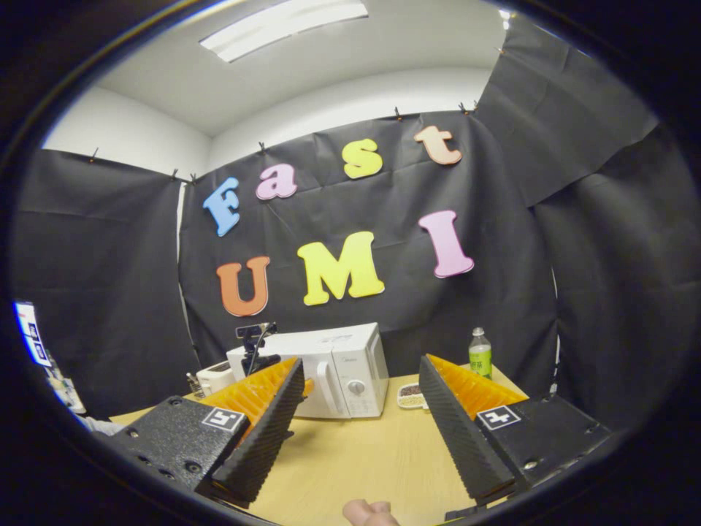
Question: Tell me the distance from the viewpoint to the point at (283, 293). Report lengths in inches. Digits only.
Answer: 40.1

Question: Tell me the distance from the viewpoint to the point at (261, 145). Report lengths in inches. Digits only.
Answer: 45.4

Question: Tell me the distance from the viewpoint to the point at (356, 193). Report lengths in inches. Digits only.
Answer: 40.2

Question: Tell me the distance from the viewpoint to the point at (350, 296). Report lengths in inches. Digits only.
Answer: 37.7

